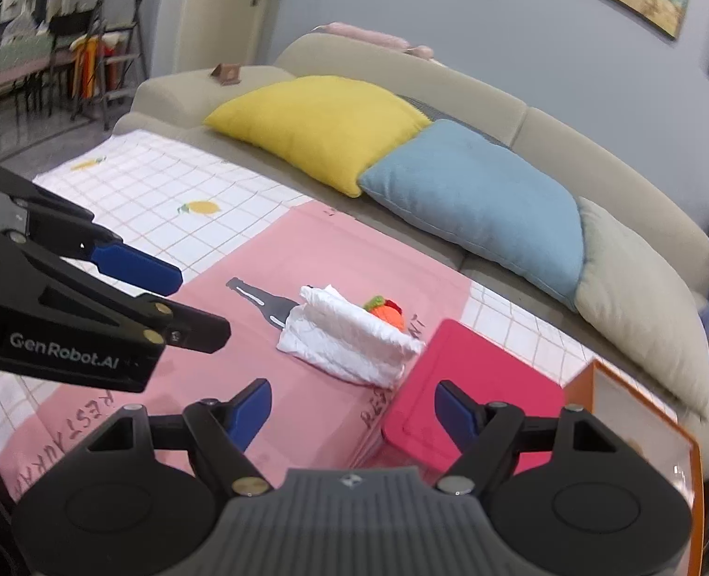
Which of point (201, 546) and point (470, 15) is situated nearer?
point (201, 546)

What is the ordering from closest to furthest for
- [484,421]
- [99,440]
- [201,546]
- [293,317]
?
[201,546] → [99,440] → [484,421] → [293,317]

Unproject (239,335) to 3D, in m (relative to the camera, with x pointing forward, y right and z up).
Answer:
(0.332, -0.114, -0.046)

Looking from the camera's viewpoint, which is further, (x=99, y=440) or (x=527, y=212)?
(x=527, y=212)

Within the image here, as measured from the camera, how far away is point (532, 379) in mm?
225

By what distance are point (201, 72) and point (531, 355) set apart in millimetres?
1149

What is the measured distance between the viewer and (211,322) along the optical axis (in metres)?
0.143

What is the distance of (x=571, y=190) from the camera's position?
964mm

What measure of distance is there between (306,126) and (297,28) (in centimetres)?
118.3

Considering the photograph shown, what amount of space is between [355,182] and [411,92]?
0.740 meters

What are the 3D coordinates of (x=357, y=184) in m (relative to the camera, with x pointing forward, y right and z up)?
(0.572, 0.005, 0.174)

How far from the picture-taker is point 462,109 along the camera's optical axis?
1032mm

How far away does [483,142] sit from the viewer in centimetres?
69.2

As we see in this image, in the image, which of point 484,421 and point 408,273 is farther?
point 408,273

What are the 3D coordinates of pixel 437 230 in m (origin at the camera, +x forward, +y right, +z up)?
(0.560, 0.136, 0.095)

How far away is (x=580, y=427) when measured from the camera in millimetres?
71

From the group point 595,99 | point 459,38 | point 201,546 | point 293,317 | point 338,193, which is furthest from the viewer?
point 459,38

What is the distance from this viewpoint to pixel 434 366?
0.699 ft

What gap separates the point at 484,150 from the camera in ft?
2.155

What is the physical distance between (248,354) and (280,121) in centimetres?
48.2

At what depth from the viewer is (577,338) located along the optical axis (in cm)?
50.5

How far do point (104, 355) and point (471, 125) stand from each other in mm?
1196

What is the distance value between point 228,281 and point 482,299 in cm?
34.0
